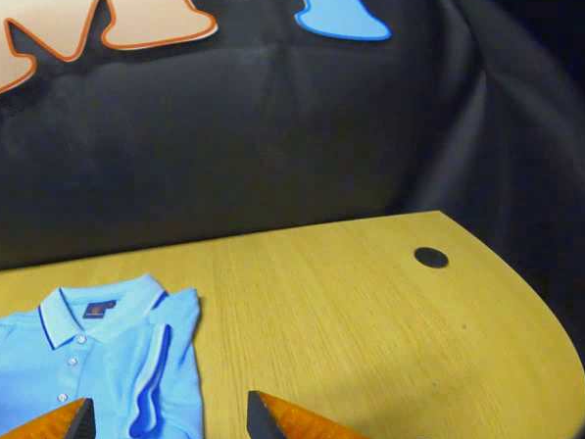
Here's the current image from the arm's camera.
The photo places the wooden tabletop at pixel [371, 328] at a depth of 306 mm.
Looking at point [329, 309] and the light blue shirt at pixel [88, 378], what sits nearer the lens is the light blue shirt at pixel [88, 378].
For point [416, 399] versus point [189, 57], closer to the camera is point [416, 399].
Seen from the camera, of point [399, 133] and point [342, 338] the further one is point [399, 133].
